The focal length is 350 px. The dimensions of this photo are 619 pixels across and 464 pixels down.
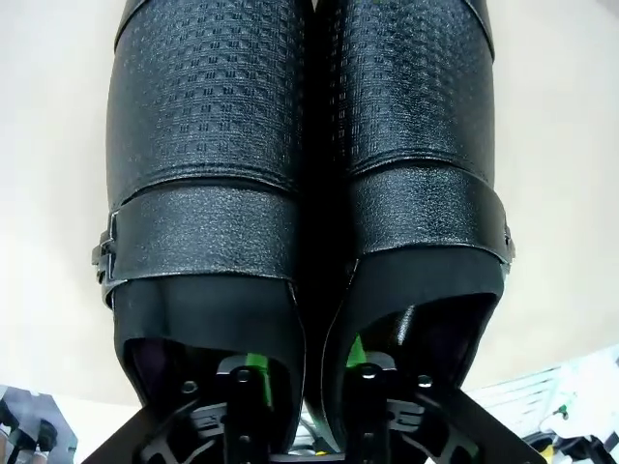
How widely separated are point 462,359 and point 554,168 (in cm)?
15.6

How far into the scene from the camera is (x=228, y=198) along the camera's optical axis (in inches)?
3.28

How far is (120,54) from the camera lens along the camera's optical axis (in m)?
0.11

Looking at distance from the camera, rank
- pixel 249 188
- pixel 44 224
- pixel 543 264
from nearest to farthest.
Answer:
pixel 249 188 < pixel 44 224 < pixel 543 264

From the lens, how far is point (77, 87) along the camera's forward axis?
5.42 inches

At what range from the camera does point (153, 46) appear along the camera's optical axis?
97 millimetres

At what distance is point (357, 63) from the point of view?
10.4 cm

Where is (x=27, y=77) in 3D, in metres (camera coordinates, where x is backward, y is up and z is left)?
(-0.129, 0.085, 0.150)

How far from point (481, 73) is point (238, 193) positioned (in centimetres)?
10.2

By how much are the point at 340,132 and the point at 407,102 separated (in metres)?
0.02

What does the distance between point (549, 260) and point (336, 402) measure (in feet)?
0.68

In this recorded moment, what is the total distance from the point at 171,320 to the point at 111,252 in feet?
0.10

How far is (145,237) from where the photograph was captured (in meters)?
0.08

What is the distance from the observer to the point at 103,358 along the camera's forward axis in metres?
0.20

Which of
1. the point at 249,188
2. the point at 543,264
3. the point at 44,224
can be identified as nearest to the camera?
the point at 249,188

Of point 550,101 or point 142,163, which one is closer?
point 142,163

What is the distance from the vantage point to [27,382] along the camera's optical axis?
0.670ft

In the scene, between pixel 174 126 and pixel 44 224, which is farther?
pixel 44 224

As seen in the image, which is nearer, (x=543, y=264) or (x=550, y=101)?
(x=550, y=101)

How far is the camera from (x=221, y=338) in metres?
0.08

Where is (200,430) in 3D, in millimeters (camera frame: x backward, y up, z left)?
(-91, -58, 33)

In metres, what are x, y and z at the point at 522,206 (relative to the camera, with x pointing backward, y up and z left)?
(-0.196, 0.020, -0.137)

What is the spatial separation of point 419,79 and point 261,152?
0.06m
